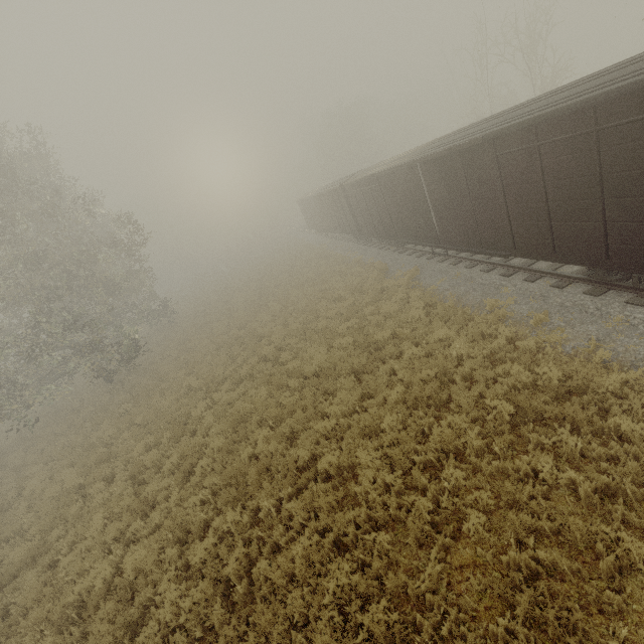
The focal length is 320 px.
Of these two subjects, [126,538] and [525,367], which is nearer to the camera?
[525,367]

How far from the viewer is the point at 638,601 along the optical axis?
4.17 m

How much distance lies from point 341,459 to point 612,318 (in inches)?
292

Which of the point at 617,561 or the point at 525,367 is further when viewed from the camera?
the point at 525,367

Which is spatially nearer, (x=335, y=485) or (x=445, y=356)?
(x=335, y=485)

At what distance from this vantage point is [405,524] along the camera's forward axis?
6230 millimetres

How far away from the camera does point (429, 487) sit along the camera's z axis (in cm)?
643

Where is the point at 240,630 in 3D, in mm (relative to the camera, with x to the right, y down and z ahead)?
(-1364, 5193, 5422)

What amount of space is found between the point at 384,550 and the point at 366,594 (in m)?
0.76

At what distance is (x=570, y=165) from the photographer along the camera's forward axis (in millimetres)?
7086

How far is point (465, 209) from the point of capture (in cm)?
1099

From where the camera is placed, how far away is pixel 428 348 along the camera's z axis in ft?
32.9

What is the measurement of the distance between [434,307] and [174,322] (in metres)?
27.1

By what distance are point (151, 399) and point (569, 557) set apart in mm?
16666

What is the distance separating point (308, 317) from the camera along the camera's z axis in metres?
17.1

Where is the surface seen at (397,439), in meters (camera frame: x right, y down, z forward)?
(1.91, 2.94, 8.08)

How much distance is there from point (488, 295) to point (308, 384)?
705cm

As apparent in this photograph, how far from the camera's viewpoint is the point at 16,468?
51.4ft

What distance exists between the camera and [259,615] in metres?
5.48

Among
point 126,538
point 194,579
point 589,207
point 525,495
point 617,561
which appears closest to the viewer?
point 617,561

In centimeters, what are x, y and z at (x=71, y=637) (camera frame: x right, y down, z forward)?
(-534, 674, 688)

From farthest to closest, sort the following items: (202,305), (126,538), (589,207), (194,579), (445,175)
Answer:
1. (202,305)
2. (445,175)
3. (126,538)
4. (589,207)
5. (194,579)
